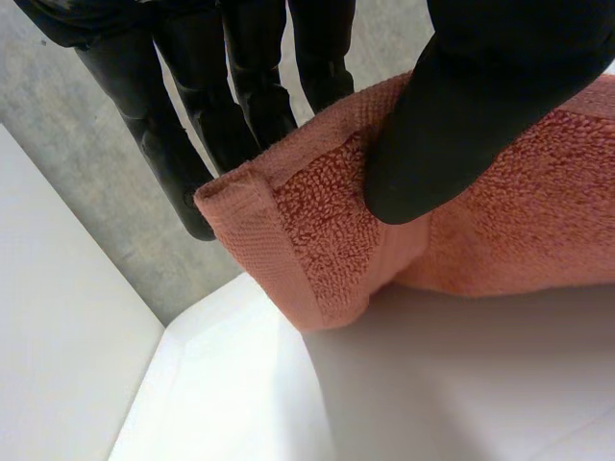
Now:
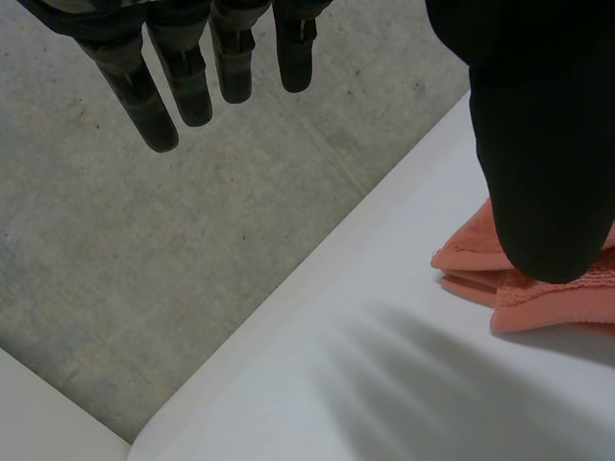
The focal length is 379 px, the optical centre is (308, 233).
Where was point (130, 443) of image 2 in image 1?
[164, 325]
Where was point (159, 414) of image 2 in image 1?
[194, 307]
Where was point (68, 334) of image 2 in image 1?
[130, 219]
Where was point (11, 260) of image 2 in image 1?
[95, 141]
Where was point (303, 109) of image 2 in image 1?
[386, 59]
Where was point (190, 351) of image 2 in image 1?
[231, 261]
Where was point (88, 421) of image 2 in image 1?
[135, 297]
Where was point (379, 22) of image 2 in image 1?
out of view
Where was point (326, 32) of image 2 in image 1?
out of view
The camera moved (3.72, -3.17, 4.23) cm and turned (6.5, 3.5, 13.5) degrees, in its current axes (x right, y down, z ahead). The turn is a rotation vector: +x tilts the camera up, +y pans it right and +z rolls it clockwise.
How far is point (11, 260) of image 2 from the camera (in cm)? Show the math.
Match in image 1: (95, 141)
Lens distortion: small
With the camera's turn undone = (95, 141) rotated by (-6.5, -3.5, -13.5) degrees = (56, 238)
Parallax in x = 56 - 11 = 45 px
Pixels from centre = 56 - 308 = -252 px
Depth = (focal length · move right - pixels from centre · move ahead) / parallax = (379 · 3.72 - (-252) · 4.23) / 45 = (1409.88 - (-1065.96)) / 45 = 2475.84 / 45 = 55.0 cm
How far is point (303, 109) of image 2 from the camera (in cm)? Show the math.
Match in image 1: (386, 59)
Lens distortion: small
With the camera's turn undone = (386, 59) rotated by (-6.5, -3.5, -13.5) degrees = (324, 100)
Parallax in x = 324 - 303 = 21 px
Pixels from centre = 324 - 308 = 16 px
Depth = (focal length · move right - pixels from centre · move ahead) / parallax = (379 · 3.72 - 16 · 4.23) / 21 = (1409.88 - 67.68) / 21 = 1342.2 / 21 = 63.9 cm
